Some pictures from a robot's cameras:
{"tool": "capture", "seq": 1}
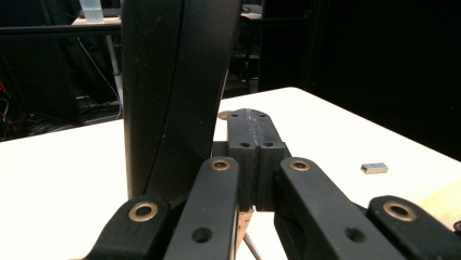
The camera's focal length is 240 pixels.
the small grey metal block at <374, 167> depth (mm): 345
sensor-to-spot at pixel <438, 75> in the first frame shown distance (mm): 771
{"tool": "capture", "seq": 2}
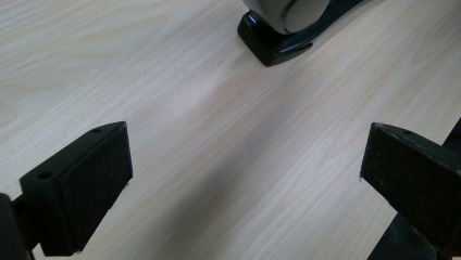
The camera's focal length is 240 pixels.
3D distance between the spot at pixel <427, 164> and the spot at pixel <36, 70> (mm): 218
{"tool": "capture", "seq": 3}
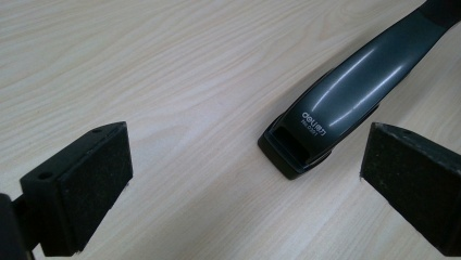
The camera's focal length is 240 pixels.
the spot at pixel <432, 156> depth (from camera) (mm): 66
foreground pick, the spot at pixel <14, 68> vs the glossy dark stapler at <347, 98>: glossy dark stapler at <347, 98>
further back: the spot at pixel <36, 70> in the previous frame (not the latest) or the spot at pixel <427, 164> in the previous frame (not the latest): spot at pixel <36, 70> in the previous frame (not the latest)
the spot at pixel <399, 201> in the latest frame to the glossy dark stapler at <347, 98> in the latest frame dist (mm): 109
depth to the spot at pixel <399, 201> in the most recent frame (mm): 77
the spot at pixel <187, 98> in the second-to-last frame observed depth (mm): 175
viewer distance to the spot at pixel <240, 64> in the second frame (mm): 192
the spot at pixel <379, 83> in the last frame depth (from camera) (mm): 173
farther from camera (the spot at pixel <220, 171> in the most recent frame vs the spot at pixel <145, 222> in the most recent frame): spot at pixel <220, 171> in the most recent frame
